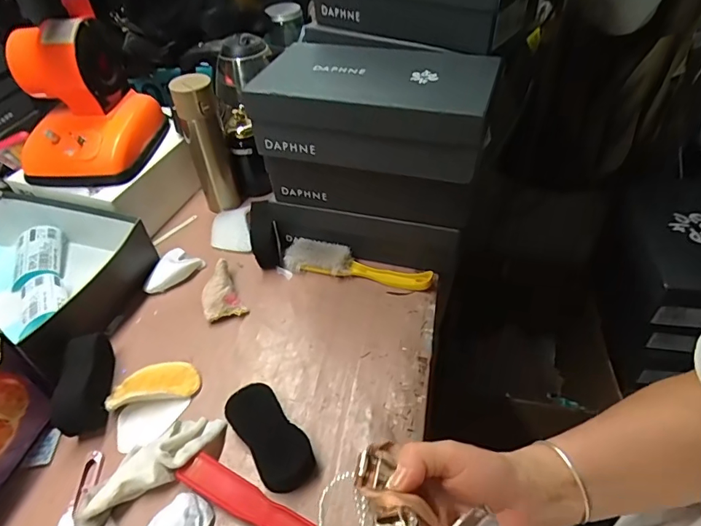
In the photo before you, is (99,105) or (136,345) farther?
(99,105)

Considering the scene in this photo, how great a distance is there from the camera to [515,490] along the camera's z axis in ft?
1.031

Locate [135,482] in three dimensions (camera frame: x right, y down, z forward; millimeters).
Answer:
(-231, 236, 499)

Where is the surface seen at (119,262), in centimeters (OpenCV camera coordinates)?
(-34.6, -0.1, 69.5)

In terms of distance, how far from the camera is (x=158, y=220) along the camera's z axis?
86.1cm

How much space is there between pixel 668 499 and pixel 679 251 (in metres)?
0.585

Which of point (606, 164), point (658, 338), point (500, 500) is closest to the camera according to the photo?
point (500, 500)

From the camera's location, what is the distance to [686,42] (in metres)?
0.765

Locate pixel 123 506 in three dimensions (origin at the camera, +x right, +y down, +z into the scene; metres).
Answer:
(-0.247, 0.264, 0.504)

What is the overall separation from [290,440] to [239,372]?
0.444 feet

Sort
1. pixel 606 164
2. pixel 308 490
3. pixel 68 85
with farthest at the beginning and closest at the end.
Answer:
1. pixel 606 164
2. pixel 68 85
3. pixel 308 490

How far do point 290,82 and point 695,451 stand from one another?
1.743 ft

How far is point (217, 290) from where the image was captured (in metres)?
0.687

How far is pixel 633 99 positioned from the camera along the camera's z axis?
832 mm

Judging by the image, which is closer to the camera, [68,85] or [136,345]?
[136,345]

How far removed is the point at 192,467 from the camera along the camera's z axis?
497 millimetres

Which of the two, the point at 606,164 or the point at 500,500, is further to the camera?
the point at 606,164

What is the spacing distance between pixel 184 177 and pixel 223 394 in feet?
1.468

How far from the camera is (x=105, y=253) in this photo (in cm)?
77.9

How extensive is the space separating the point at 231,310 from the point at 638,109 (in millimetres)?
778

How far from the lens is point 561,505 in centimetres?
33.0

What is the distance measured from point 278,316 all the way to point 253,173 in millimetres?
299

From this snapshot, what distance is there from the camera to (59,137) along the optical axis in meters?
0.725
